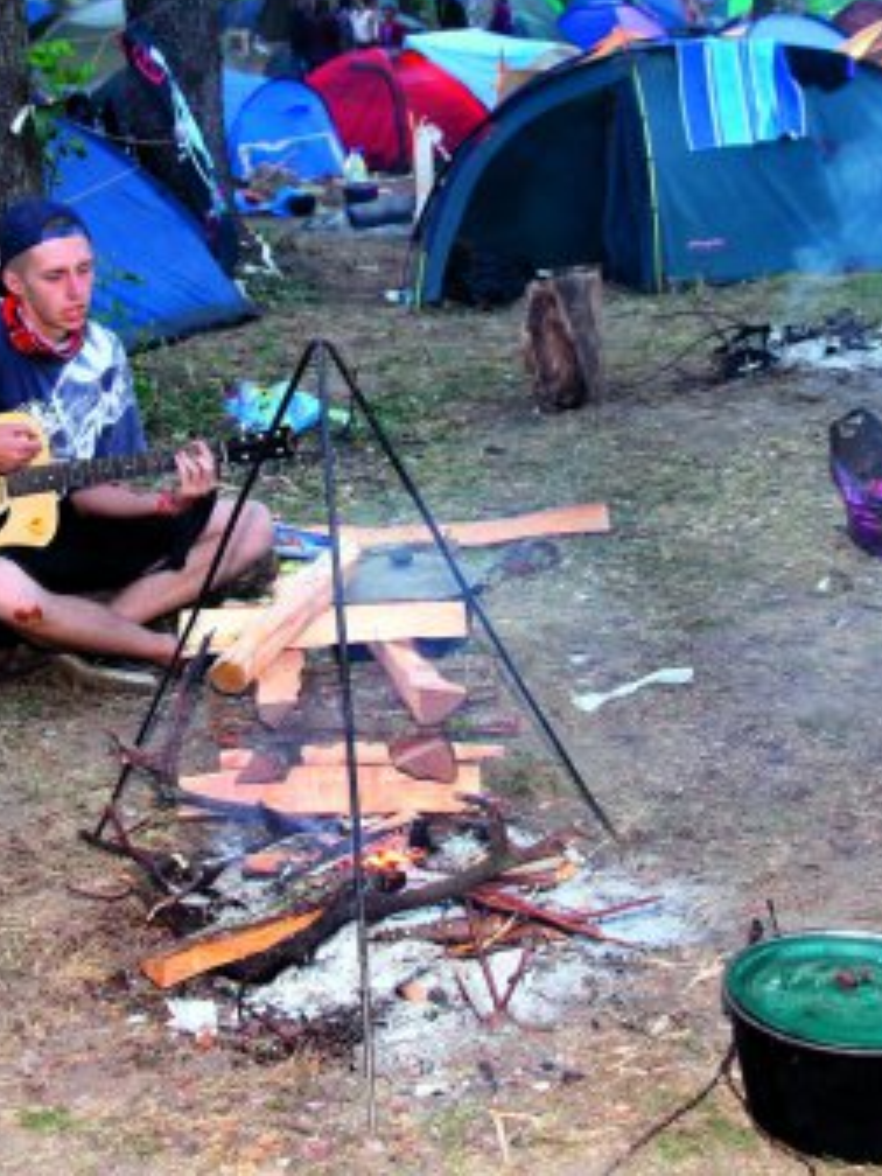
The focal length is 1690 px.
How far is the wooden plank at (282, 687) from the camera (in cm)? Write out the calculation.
Opposite edges: (287, 649), (271, 727)
True span ≈ 23.2 cm
Apparent span = √((287 − 271)² + (727 − 649)²) = 80 px
Depth = focal length × true span ÷ apparent span = 1690 × 23.2 ÷ 80 = 490.1 cm
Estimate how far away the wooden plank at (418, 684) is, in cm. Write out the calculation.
Opposite edges: (371, 647), (453, 715)
True span ≈ 29.9 cm
Apparent span = √((453 − 371)² + (715 − 647)²) = 107 px
Depth = focal length × true span ÷ apparent span = 1690 × 29.9 ÷ 107 = 472.3 cm
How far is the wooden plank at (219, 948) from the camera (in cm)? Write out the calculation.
Opposite edges: (145, 978), (322, 911)
True span ≈ 41.1 cm
Apparent span = √((322 − 145)² + (978 − 911)²) = 189 px
Depth = focal length × true span ÷ apparent span = 1690 × 41.1 ÷ 189 = 367.5 cm
